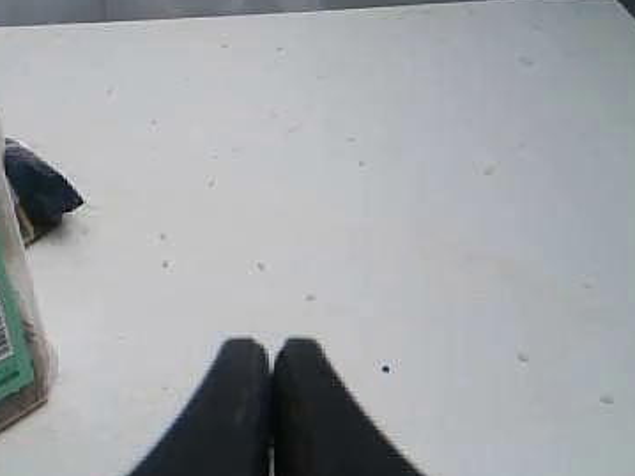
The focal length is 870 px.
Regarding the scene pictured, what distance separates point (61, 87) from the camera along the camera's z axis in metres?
0.574

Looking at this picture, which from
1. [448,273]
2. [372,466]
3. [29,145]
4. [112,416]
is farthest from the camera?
[29,145]

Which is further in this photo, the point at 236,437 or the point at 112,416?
the point at 112,416

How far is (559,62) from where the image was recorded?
23.87 inches

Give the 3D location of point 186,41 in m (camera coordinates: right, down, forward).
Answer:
(-0.096, -0.145, 0.634)

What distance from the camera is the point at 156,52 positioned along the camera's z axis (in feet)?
2.035

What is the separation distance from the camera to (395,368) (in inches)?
14.79

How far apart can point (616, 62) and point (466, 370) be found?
1.054 ft

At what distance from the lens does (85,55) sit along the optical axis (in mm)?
614

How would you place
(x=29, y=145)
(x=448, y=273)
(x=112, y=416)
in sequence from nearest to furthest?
(x=112, y=416) < (x=448, y=273) < (x=29, y=145)

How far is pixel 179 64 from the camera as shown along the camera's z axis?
0.602 metres

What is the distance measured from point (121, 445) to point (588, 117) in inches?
14.00

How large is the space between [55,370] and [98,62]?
0.301 meters

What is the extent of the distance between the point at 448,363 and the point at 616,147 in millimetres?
213

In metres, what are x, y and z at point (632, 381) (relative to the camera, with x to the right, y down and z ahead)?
(0.130, 0.059, 0.376)

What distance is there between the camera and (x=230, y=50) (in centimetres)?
62.3

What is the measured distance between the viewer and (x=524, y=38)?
637 mm

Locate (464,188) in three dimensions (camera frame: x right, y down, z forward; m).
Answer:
(0.080, -0.027, 0.484)

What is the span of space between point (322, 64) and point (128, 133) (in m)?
0.152

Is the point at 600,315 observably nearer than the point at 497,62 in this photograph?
Yes

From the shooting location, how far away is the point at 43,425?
34.6 centimetres

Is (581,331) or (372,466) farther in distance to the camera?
(581,331)

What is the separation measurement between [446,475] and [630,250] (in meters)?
0.178
